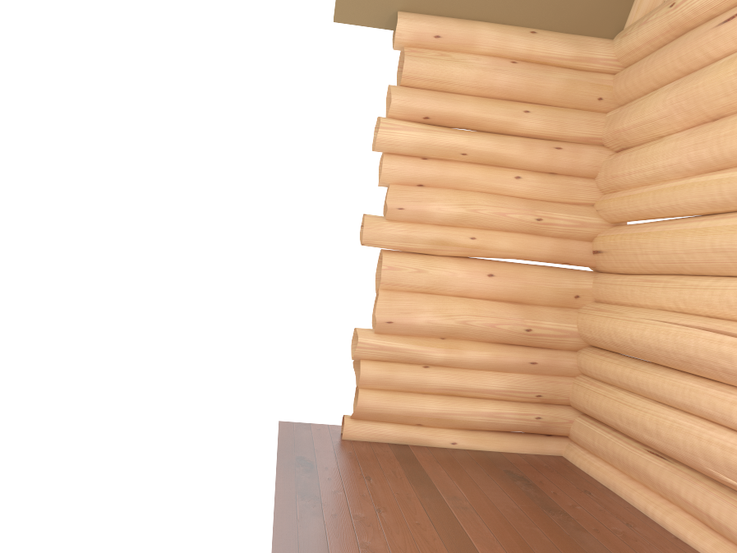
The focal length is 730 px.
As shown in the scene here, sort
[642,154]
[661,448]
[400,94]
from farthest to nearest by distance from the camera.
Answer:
[400,94]
[642,154]
[661,448]

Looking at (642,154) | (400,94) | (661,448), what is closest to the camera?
(661,448)

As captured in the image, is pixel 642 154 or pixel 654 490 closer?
pixel 654 490

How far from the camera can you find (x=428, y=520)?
5.21 metres

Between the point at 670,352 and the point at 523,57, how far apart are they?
136 inches

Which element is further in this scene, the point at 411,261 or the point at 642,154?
the point at 411,261

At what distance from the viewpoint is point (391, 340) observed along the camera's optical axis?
742cm

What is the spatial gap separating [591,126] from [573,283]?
1.63 m

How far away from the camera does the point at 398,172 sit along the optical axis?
7.37 metres

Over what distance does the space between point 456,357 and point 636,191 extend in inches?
94.0

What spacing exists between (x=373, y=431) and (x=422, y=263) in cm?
179

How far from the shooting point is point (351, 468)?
6367 mm

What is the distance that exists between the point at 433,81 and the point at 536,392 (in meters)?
3.38

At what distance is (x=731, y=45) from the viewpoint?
5.58m

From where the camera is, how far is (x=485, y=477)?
6488 mm

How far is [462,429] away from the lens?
7619 mm

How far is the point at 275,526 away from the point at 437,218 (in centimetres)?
369

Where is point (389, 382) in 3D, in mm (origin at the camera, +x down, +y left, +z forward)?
(1081, -211, 7435)

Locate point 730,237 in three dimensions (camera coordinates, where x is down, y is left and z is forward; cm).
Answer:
(-29, -263, 526)

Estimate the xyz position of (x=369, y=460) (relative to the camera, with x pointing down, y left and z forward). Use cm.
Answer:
(169, -1, 670)

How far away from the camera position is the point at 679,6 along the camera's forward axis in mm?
6271

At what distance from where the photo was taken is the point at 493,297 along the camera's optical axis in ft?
24.9

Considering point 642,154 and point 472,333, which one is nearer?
point 642,154
